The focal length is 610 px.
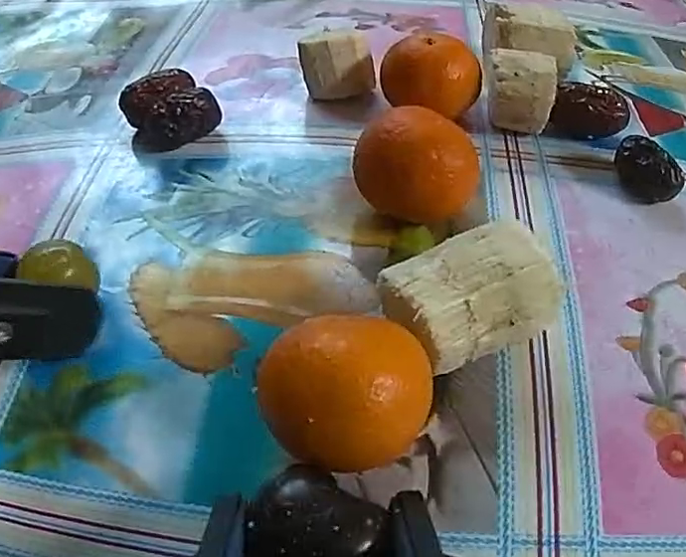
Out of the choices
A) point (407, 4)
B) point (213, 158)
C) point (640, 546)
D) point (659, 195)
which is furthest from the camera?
point (407, 4)

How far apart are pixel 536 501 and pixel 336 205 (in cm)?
10.5

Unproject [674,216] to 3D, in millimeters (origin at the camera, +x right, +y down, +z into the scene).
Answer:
(109, -23, 181)

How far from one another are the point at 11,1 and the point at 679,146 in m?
0.36

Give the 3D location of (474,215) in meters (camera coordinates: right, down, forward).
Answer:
(0.039, -0.019, 0.181)

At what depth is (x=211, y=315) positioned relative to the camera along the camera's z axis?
0.16 metres

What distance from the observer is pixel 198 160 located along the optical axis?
0.20m

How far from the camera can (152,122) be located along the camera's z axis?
201 mm

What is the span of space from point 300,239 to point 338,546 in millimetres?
97

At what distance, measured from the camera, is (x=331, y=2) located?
0.29m

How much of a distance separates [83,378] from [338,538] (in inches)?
3.27

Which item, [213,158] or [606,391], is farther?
[213,158]

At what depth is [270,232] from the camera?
0.18m

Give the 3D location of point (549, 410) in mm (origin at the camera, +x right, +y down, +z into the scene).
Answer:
(49, 30, 136)

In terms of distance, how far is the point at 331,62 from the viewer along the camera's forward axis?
21.2cm

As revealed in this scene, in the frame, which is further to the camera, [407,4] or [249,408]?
[407,4]

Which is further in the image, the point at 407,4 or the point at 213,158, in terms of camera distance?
the point at 407,4

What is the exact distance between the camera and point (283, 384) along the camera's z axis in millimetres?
115

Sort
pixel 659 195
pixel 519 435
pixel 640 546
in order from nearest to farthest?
pixel 640 546 < pixel 519 435 < pixel 659 195

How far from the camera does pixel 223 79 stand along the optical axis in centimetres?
24.0

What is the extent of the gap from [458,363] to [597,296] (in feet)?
0.18

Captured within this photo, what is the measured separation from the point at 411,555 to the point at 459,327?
0.05 m

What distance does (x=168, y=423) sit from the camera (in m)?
0.14
